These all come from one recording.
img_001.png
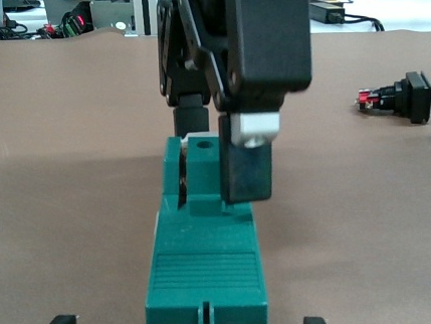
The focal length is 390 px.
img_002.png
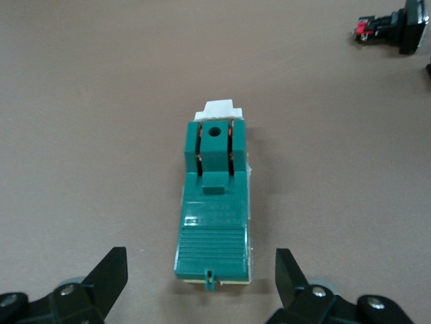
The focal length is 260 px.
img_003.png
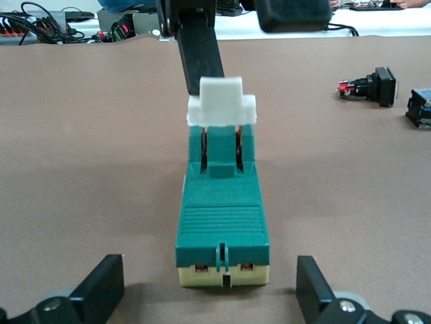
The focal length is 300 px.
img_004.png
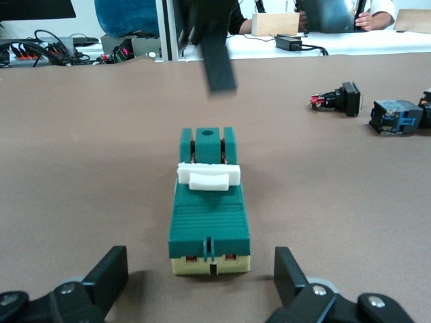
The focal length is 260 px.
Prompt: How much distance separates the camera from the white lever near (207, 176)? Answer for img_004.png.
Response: 15.9 centimetres.

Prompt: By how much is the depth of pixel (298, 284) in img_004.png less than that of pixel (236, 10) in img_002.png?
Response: 24.7 centimetres.

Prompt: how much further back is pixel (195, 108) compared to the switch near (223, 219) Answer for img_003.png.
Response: 2.7 centimetres.

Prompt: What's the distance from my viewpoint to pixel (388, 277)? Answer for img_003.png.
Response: 14.8 centimetres.

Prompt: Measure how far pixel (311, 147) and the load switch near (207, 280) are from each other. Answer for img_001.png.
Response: 19.3 centimetres.

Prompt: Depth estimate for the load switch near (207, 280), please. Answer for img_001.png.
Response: 14.0 centimetres.

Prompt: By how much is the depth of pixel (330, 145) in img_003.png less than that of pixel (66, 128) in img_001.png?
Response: 7.6 centimetres.

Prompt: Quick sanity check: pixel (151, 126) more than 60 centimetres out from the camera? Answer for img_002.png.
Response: No.

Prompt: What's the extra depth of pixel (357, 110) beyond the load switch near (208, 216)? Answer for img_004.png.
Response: 19.4 centimetres.

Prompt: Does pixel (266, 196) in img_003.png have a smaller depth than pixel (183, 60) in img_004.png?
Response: Yes.

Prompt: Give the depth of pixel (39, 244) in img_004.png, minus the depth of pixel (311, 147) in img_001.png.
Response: -13.8 centimetres.

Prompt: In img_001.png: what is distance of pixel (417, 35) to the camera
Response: 71.1 centimetres.

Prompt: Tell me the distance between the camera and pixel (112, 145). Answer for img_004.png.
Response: 28.8 centimetres.

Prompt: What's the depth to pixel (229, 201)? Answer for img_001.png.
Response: 16.2 centimetres.

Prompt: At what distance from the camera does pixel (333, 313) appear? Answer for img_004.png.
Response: 9.9 centimetres.

